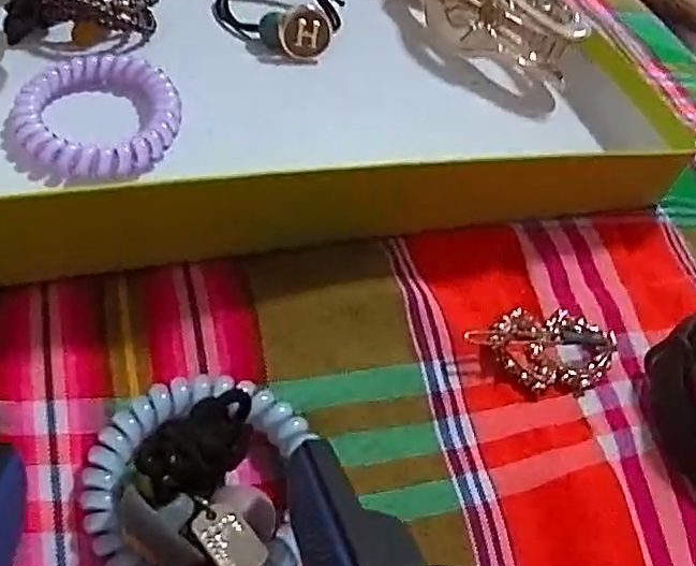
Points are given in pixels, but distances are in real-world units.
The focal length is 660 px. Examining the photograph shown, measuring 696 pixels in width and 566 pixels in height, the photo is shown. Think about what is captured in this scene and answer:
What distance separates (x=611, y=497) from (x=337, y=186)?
4.50 inches

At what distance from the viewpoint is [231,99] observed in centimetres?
21.2

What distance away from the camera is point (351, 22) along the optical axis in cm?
26.7

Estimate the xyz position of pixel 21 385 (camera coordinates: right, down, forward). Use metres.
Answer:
(-0.074, 0.024, 0.136)

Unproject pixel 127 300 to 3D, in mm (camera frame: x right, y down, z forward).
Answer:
(-55, 4, 157)

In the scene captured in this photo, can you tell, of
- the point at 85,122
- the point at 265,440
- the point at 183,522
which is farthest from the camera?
the point at 85,122

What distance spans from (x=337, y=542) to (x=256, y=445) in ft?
0.20

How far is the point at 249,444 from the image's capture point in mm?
139

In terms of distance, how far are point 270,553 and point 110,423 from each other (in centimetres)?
4.5

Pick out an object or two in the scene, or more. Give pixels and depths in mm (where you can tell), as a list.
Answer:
- yellow tray [271,226]: 166 mm
- gold rhinestone clip [550,349]: 195 mm
- beaded bracelet [78,11]
- purple coil tie [94,118]
- pale blue coil hair tie [121,559]

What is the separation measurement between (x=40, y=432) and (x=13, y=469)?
33 millimetres

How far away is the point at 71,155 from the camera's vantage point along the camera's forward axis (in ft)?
0.55

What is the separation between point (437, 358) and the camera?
0.18 meters

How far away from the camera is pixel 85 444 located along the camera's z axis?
13.4cm

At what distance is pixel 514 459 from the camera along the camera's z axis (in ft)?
0.55

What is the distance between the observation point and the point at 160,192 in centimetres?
13.8

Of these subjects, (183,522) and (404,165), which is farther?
(404,165)

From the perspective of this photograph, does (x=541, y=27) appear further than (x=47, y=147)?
Yes
